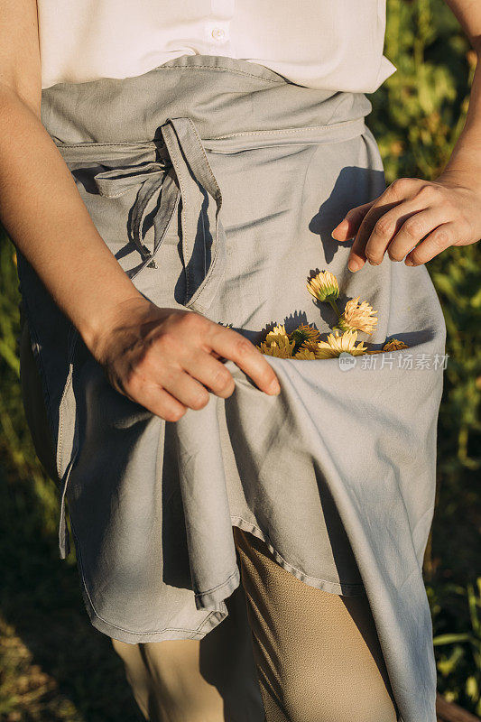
* **object length the knotted fabric bow at (170,197):** 7 inches
